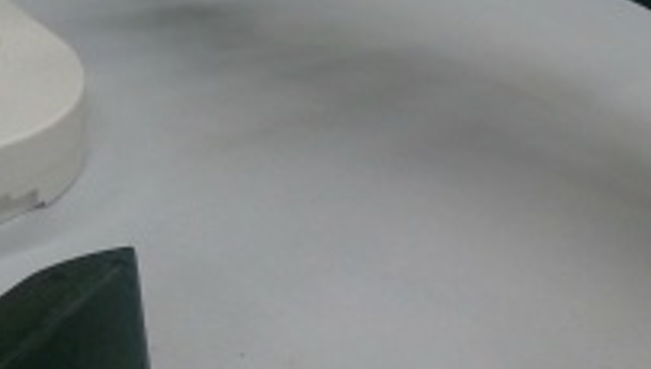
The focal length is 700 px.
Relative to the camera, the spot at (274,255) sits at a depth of 234 mm.
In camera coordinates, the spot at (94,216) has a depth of 233 mm.
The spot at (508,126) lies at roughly 340 mm from the camera.
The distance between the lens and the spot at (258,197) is 257 mm.
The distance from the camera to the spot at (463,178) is 295 mm.
